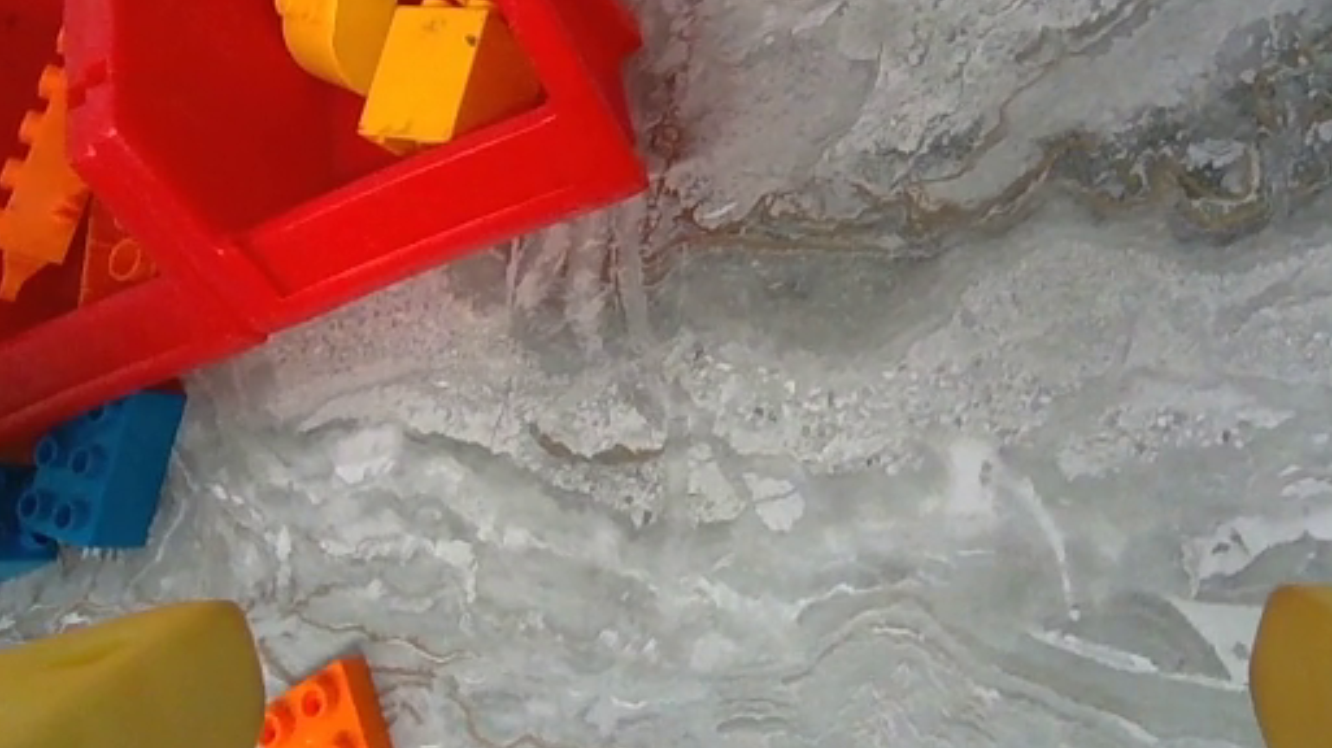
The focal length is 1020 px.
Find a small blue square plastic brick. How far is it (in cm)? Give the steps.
Pixel: (94, 494)
Opposite edges: (77, 544), (115, 404)
Span in the image = sqrt((115 - 77)^2 + (544 - 404)^2) = 145 px
True span ≈ 4.2 cm
Distance from the camera = focal length * true span / span in the image = 1020 * 4.2 / 145 = 29.5 cm
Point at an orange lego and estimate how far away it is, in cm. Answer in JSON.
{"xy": [323, 738], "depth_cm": 25.9}
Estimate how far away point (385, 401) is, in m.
0.29
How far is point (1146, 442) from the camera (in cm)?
21.7
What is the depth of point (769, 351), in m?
0.25
